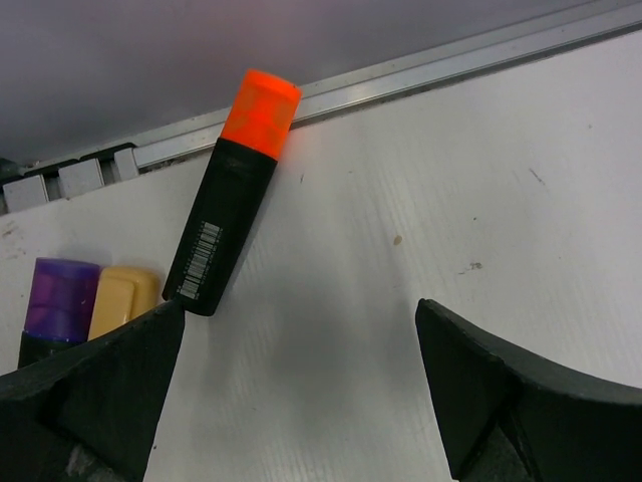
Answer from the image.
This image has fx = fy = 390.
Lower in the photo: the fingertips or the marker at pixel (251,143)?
The fingertips
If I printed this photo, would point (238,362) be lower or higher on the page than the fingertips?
Lower
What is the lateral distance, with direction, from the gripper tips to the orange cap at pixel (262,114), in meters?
Left: 0.019m
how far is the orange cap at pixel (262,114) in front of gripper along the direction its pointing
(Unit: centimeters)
Approximately 6.9cm
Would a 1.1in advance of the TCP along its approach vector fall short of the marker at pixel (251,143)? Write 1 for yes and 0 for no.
1
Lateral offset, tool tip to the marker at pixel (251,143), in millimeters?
Left: 23mm
